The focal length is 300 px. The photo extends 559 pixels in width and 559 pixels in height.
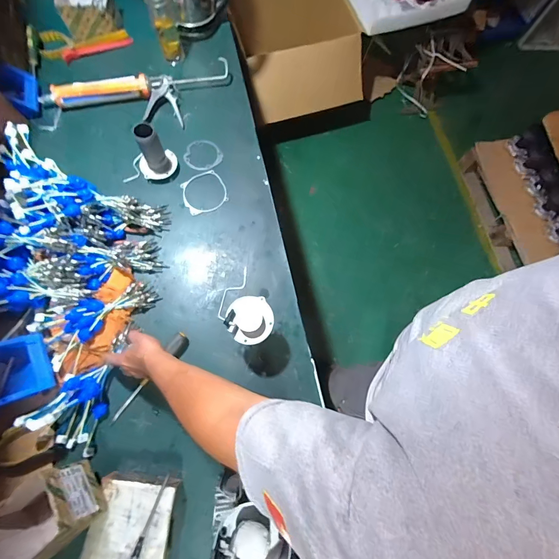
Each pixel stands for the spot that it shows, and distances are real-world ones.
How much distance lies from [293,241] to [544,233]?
47.20 inches

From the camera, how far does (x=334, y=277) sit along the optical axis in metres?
1.558

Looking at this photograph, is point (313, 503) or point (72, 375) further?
point (72, 375)

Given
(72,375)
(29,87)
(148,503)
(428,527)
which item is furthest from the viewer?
(29,87)

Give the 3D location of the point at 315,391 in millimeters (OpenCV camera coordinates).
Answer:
(81, 254, 690)

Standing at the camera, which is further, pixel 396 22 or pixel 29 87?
pixel 396 22

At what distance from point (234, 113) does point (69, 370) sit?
0.793 metres

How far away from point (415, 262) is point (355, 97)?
36.02 inches

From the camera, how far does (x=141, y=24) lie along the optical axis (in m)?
1.068

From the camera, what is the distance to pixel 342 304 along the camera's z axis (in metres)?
1.513

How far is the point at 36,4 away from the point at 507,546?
1694 millimetres

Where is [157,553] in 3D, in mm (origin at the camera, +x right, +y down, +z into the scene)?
(-217, 488, 543)

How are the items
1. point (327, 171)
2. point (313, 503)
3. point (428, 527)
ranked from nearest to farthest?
point (428, 527) → point (313, 503) → point (327, 171)

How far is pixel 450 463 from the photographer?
0.132m

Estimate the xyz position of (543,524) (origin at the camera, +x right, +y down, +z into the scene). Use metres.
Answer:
(0.088, 0.082, 0.101)

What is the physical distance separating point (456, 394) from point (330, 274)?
1.388m

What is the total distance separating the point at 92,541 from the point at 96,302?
1.426ft

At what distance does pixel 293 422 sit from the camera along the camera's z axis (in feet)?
0.805

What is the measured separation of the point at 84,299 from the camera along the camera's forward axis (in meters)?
0.660

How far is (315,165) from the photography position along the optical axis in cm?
172.6

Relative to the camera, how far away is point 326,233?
63.57 inches

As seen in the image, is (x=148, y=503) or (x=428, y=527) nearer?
(x=428, y=527)

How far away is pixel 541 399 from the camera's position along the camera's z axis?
153 mm
